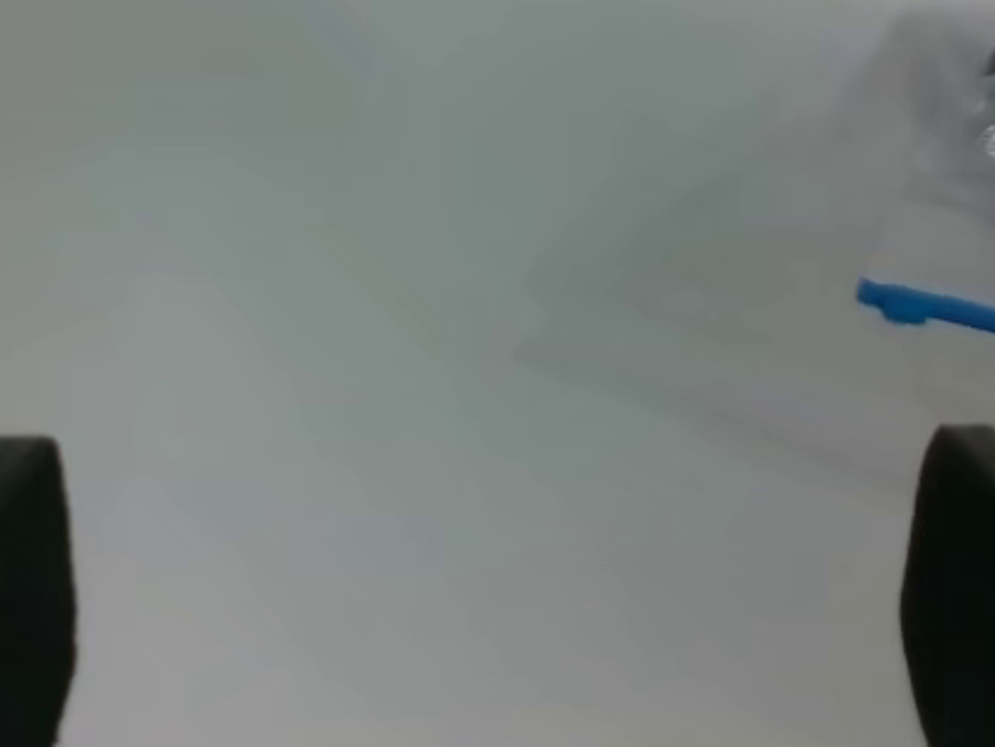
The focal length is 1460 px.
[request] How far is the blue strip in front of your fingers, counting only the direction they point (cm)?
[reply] 27.5 centimeters ahead.
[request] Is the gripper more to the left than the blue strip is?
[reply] yes
